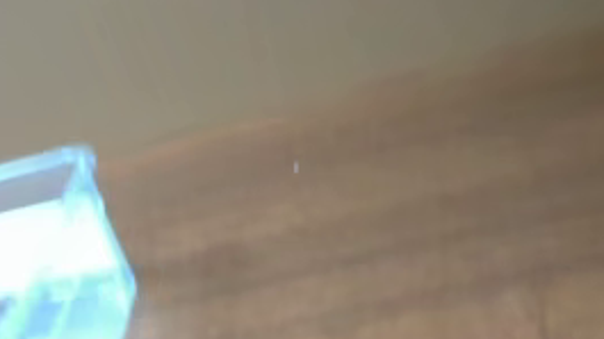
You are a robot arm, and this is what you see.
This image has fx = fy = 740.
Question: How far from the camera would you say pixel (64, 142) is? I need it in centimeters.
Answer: ~68.5 cm

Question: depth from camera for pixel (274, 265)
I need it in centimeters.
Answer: ~48.1 cm

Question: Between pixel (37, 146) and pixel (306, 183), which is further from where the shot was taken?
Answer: pixel (37, 146)

